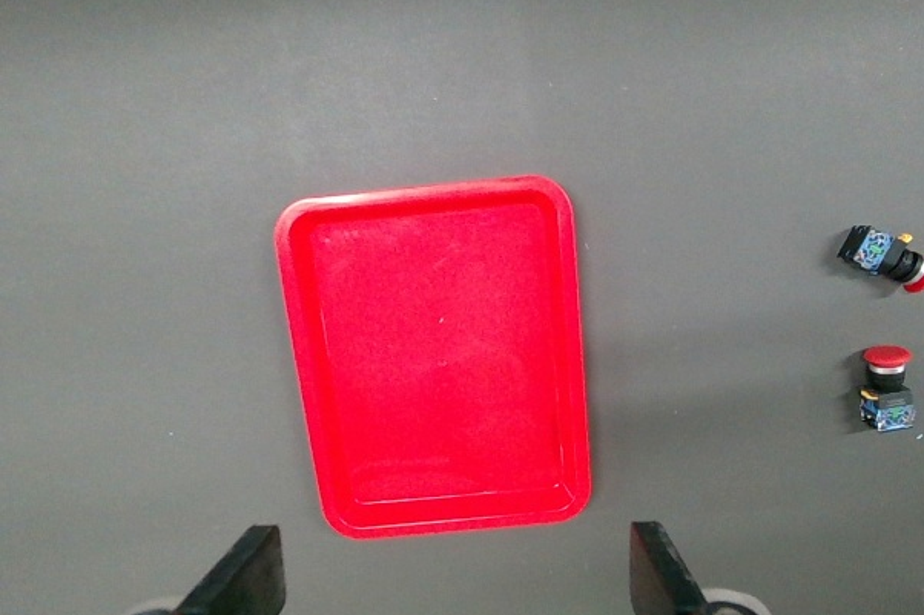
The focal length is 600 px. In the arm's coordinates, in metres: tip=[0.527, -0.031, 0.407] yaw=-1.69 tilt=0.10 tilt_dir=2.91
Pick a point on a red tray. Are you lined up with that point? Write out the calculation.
Red tray: pixel (432, 296)
Spot straight below the gripper: (489, 323)
Offset right in the picture ≈ -0.054 m
Offset up in the picture ≈ 0.027 m
Picture right, in the arm's axes = (cos(yaw), sin(yaw)) = (cos(-1.69), sin(-1.69)) = (-0.119, -0.993)
Picture up, in the arm's axes = (-sin(yaw), cos(yaw)) = (0.993, -0.119)
Move = offset right · picture right + offset up · picture up = -0.054 · (-0.119, -0.993) + 0.027 · (0.993, -0.119) = (0.033, 0.050) m
Target = tip + move = (0.527, -0.031) + (0.033, 0.050) = (0.560, 0.019) m
Length of the move = √(0.033² + 0.050²) = 0.060 m
Lined up (within 0.02 m)? 0.060 ≥ 0.02, so no
